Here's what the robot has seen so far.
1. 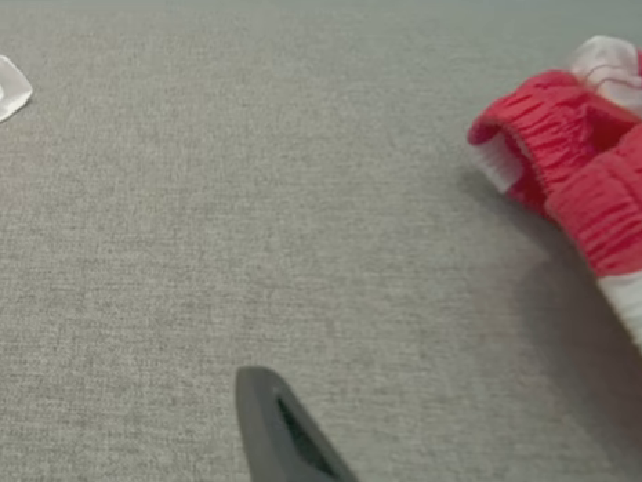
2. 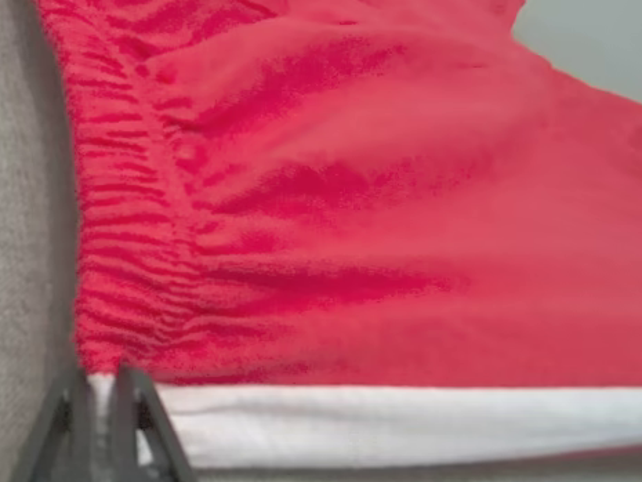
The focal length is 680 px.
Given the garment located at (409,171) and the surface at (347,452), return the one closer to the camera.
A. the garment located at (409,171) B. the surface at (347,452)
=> B
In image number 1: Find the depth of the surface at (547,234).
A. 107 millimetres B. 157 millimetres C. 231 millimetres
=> C
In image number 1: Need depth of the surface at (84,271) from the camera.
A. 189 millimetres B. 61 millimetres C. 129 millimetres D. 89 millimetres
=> A
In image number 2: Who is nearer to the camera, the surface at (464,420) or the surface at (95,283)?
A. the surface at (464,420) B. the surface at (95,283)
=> B
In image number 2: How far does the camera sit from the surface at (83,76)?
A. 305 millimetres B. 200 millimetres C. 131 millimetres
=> C
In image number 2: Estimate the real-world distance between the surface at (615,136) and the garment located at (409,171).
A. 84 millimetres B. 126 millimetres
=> B
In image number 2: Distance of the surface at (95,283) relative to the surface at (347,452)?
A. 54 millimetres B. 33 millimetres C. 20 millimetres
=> A
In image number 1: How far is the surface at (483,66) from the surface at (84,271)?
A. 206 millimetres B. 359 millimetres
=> A
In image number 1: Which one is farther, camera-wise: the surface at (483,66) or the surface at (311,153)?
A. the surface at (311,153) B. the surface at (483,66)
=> B
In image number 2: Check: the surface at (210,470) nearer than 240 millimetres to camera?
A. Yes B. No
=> A
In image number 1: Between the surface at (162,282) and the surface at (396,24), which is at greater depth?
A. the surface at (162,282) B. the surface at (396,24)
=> B
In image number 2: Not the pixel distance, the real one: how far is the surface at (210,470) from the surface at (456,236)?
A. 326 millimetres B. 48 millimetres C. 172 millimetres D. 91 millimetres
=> D
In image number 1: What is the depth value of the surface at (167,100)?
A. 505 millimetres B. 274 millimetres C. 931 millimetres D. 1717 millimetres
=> B
